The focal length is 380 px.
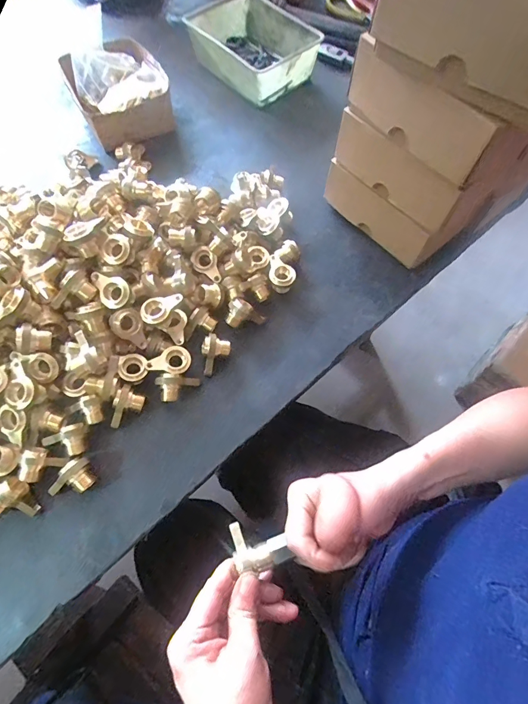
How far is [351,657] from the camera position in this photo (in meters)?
0.386

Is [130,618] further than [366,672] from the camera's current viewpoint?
Yes

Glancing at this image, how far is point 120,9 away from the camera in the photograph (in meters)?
0.736

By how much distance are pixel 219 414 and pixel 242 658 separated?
0.214 metres

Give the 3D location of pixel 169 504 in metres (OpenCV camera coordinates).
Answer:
(-0.092, 0.150, 0.371)

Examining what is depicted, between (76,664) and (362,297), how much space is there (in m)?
0.788

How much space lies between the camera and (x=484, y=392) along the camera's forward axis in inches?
37.76

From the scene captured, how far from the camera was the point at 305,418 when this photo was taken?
20.74 inches

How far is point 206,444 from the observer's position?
15.75 inches

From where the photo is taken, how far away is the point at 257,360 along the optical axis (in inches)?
17.61

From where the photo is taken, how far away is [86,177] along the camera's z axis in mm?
509

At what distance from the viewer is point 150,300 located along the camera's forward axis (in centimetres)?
39.8

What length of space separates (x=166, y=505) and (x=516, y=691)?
289 millimetres

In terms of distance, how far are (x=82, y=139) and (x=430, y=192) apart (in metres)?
0.523

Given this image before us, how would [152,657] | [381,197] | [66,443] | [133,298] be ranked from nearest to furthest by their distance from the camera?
[66,443], [133,298], [381,197], [152,657]

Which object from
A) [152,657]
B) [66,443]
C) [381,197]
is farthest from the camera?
[152,657]

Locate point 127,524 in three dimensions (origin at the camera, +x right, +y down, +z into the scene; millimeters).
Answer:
(-133, 167, 368)

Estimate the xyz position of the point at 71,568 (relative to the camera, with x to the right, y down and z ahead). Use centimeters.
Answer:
(-17.6, 19.8, 34.7)

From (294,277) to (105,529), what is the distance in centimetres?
33.8

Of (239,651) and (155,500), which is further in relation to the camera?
(155,500)

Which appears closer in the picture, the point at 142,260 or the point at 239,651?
the point at 239,651

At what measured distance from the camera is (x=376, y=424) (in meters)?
1.079

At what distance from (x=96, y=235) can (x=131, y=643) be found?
734 mm
